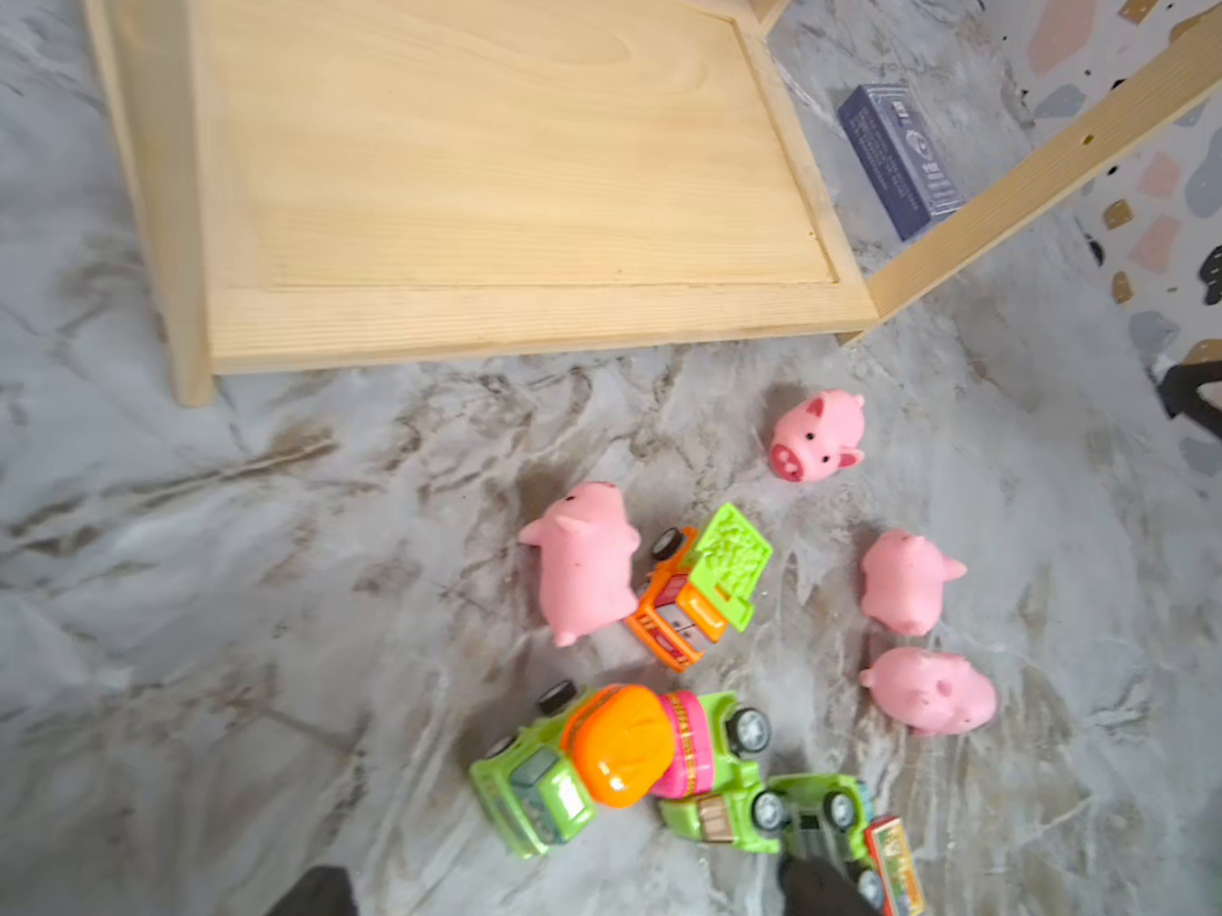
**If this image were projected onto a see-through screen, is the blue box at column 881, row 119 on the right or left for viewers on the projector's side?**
right

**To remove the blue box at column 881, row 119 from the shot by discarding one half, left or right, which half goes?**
right

